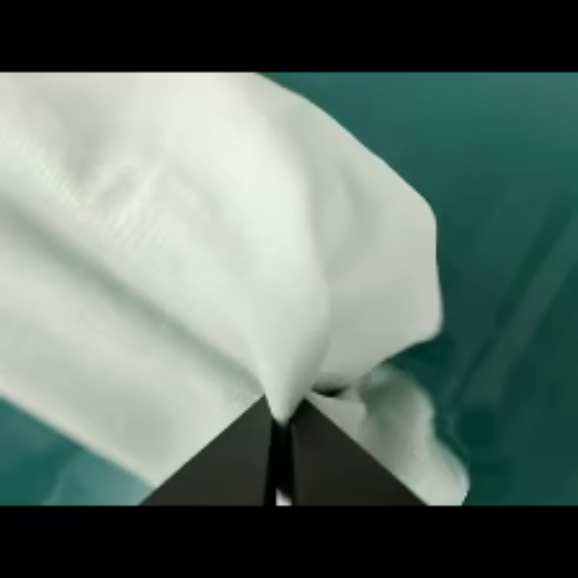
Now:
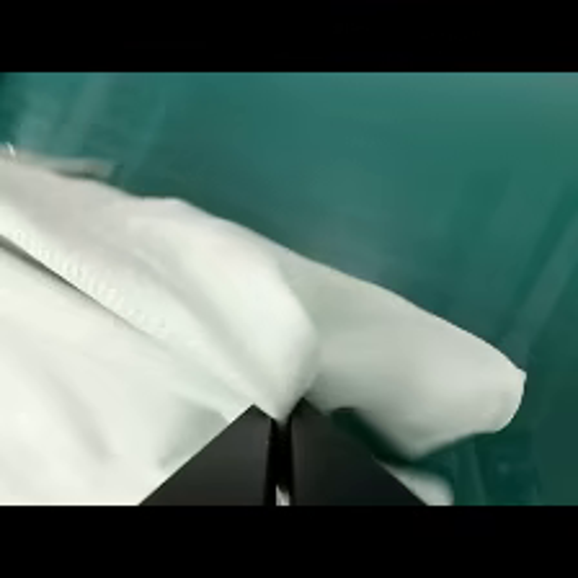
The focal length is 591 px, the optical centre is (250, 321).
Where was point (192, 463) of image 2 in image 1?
on the gripper
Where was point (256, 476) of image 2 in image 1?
on the gripper
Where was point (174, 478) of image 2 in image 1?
on the gripper
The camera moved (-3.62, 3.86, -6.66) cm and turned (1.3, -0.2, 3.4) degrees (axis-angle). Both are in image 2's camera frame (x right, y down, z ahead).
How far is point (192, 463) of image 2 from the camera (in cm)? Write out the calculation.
Match in image 1: it moves with the camera, so can't triangulate
Estimated depth ~ 12.0 cm
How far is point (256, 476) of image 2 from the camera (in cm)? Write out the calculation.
Match in image 1: it moves with the camera, so can't triangulate
Estimated depth ~ 11.6 cm
